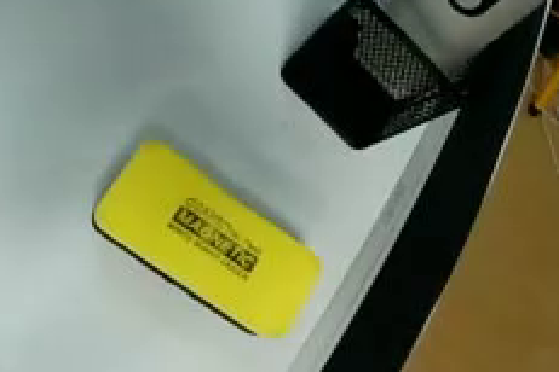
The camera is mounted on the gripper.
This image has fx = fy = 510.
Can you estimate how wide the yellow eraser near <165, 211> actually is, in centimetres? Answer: 5 centimetres wide.
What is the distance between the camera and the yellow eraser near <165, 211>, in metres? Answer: Approximately 0.24 metres.
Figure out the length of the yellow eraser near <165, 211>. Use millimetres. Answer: 111 millimetres end to end.
